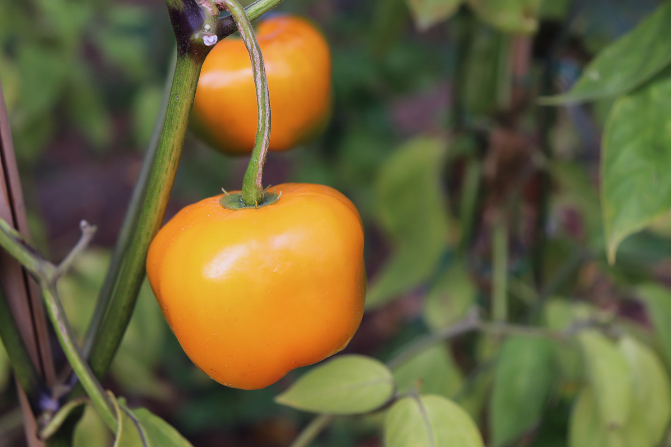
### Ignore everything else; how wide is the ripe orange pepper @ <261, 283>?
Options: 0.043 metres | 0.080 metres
0.043 metres

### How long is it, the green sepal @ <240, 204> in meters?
0.013 metres

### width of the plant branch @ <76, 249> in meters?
0.002 metres

